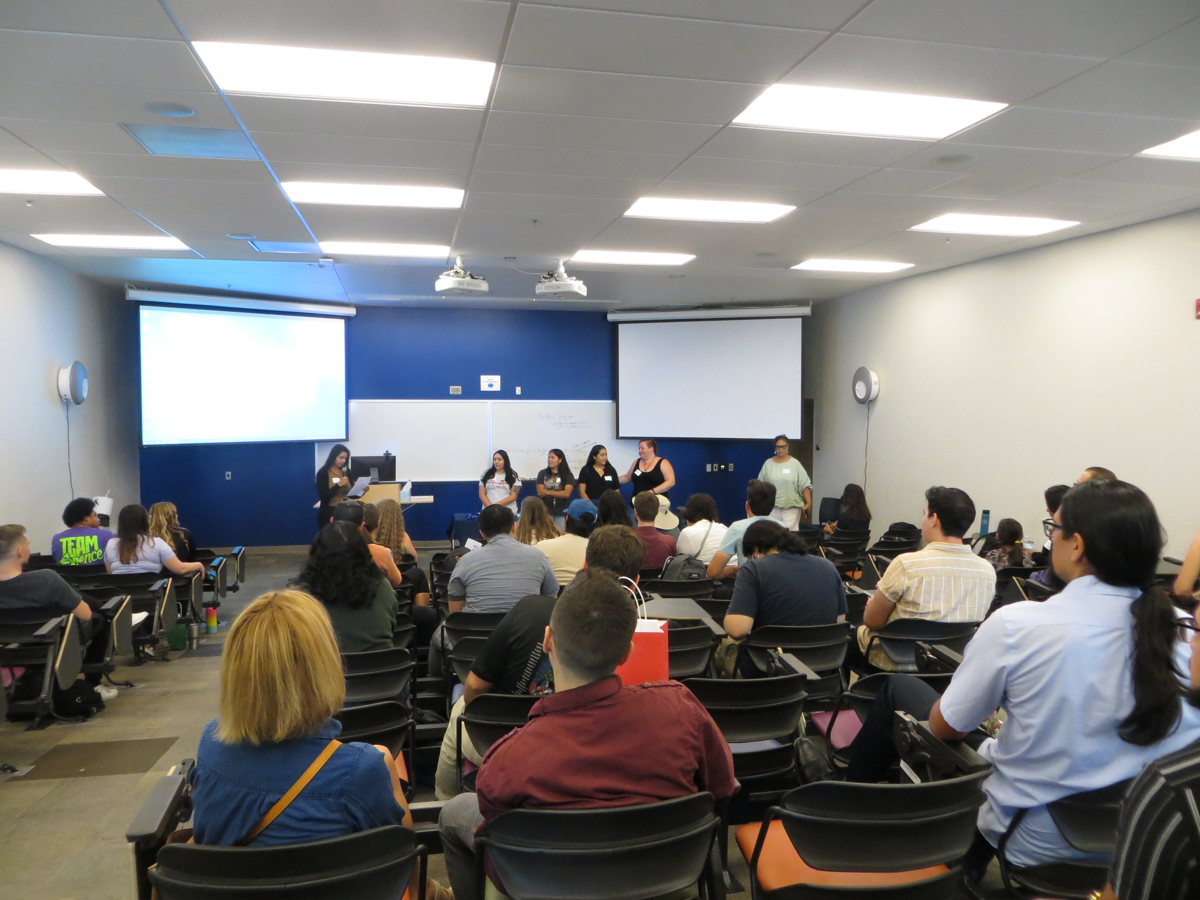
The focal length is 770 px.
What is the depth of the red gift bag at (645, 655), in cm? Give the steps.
Edges: (640, 618), (640, 683)
True size ≈ 19.2 cm
Size in pixels = 683 − 618 = 65 px
Distance from the camera = focal length × true size / size in pixels = 770 × 19.2 / 65 = 227.4 cm
